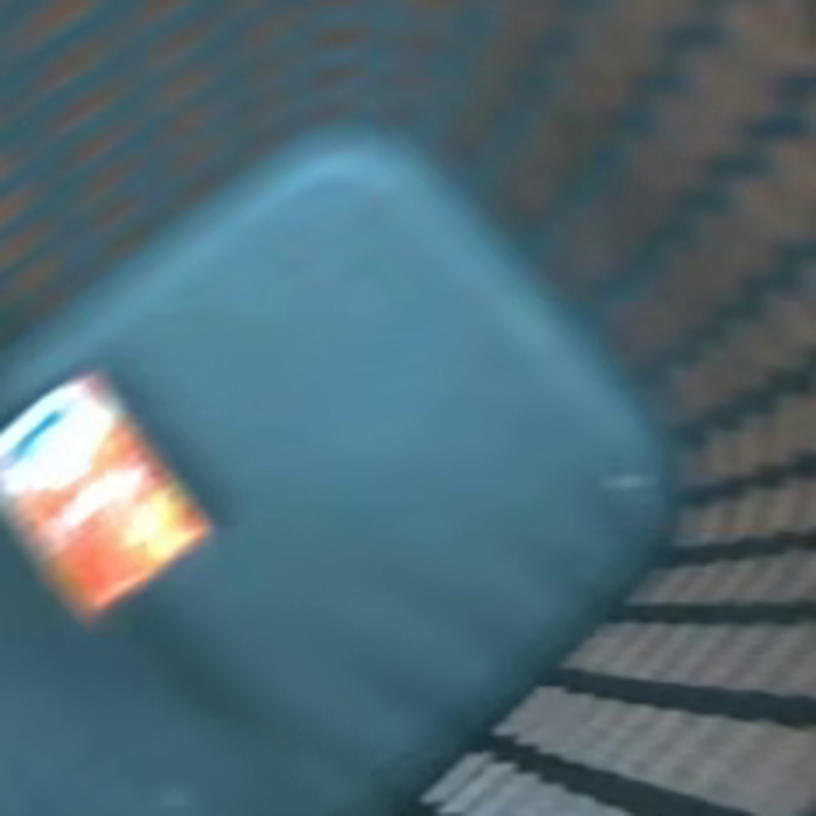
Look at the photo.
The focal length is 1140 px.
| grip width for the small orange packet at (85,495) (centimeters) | 6.0 |
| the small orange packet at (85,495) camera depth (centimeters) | 43.2 |
